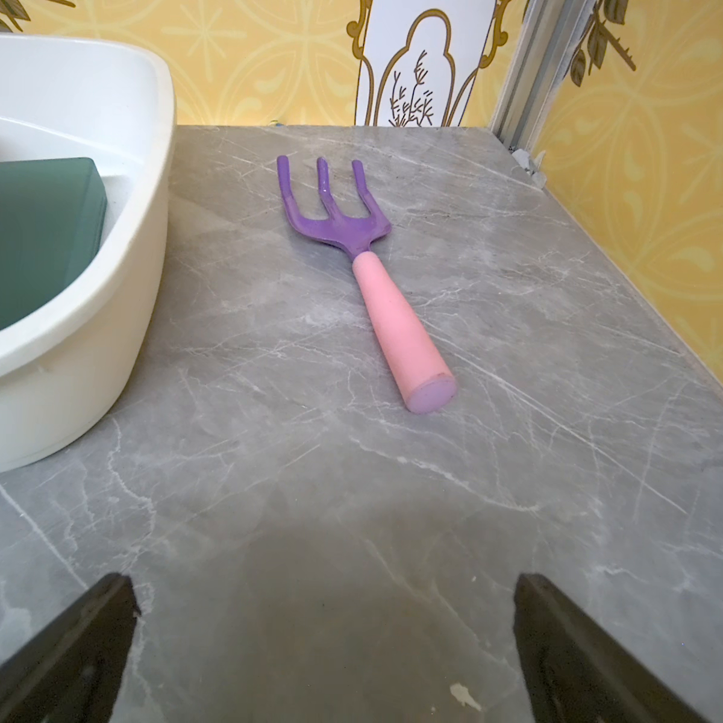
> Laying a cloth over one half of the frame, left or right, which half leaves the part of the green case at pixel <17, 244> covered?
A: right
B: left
B
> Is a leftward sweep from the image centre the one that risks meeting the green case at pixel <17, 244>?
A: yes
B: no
A
